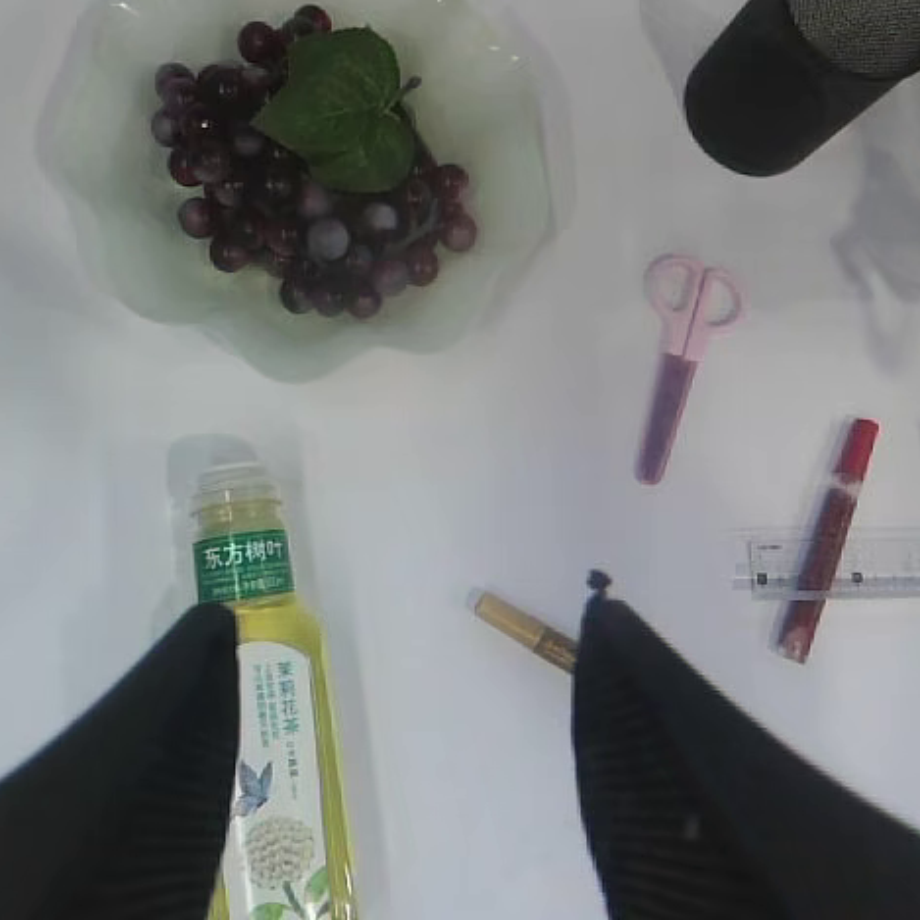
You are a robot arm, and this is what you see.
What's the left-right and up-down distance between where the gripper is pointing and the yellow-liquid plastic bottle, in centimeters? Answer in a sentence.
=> Lining up the fingers on the yellow-liquid plastic bottle means moving them 4.4 centimeters left and 21.7 centimeters down.
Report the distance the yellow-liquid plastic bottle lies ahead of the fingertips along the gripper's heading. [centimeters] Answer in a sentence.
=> Looking down the gripper's axis, the fingertips are behind the yellow-liquid plastic bottle by 18.7 centimeters.
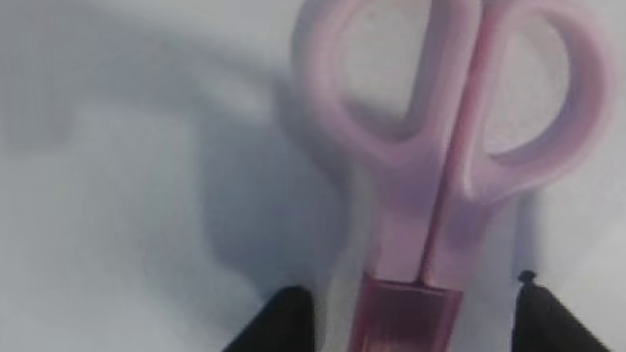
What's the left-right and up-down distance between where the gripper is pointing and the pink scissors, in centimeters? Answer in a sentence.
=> Lining up the fingers on the pink scissors means moving them 0.5 centimeters right and 2.6 centimeters up.
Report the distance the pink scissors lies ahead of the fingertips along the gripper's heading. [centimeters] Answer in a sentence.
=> Looking down the gripper's axis, the fingertips are behind the pink scissors by 0.8 centimeters.
